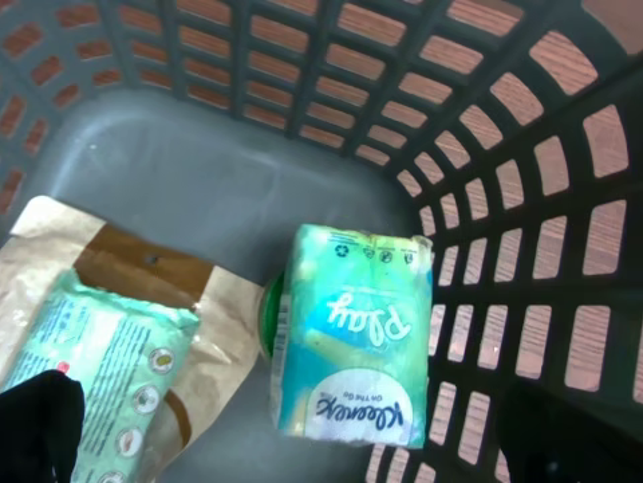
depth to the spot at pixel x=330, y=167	27.5 cm.
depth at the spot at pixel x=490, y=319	19.2 cm.
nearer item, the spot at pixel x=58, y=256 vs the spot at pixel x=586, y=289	The spot at pixel x=586, y=289.
